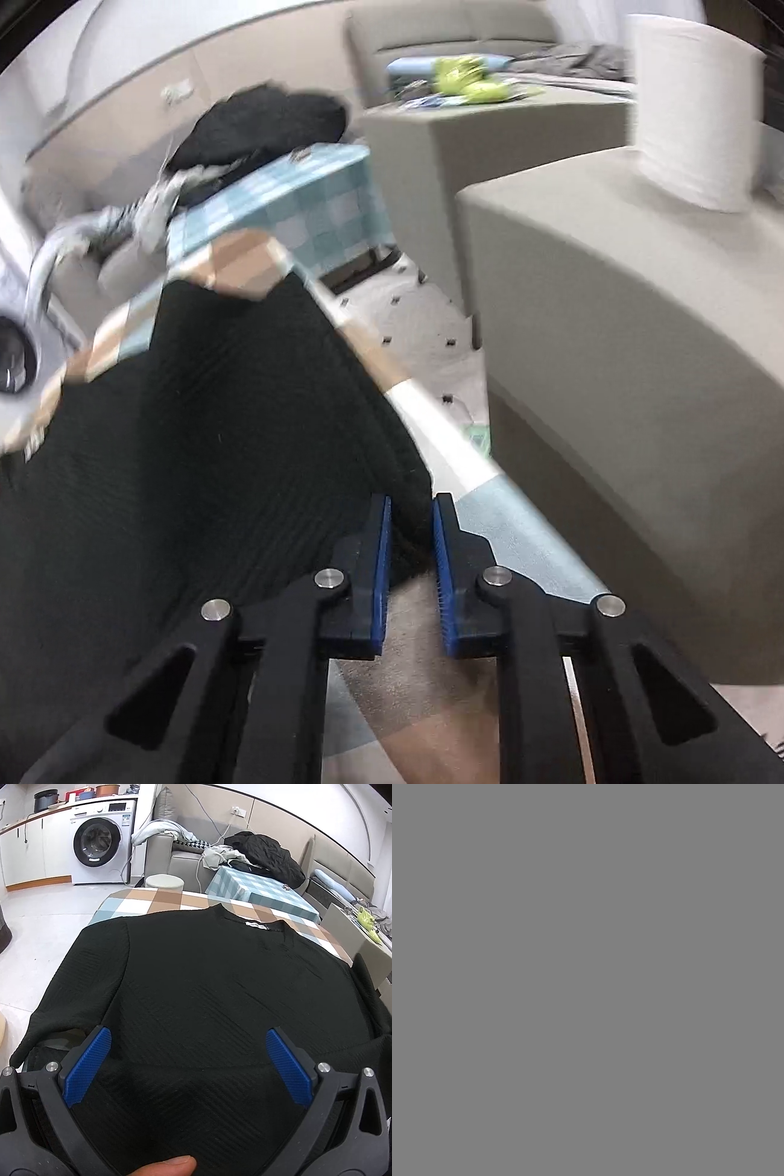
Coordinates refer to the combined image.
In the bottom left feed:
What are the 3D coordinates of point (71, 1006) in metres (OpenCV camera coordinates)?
(-0.152, 0.034, 0.188)

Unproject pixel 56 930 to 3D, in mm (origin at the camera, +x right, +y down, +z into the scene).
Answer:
(-1032, -366, 1066)

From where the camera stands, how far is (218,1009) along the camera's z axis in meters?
0.261

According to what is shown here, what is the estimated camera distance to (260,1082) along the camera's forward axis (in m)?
0.190

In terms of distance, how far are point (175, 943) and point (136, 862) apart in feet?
5.073

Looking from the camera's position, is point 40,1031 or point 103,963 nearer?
point 40,1031

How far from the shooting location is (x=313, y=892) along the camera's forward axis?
2.130 m

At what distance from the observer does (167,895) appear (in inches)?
19.79

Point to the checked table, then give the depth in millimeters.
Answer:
[163, 900], 472 millimeters

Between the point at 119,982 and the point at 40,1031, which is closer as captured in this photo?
the point at 40,1031

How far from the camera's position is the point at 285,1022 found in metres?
0.267

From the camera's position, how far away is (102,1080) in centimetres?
14.7

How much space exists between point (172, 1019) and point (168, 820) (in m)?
1.931

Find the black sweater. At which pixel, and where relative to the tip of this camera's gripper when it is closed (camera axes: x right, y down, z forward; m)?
[208,995], offset (0.025, -0.008, 0.142)

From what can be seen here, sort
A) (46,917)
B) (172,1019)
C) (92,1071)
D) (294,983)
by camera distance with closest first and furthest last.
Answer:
1. (92,1071)
2. (172,1019)
3. (294,983)
4. (46,917)

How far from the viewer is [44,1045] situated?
149mm

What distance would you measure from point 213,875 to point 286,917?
40.84 inches

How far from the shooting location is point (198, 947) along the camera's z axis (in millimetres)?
345

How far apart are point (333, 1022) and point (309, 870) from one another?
303.4 centimetres
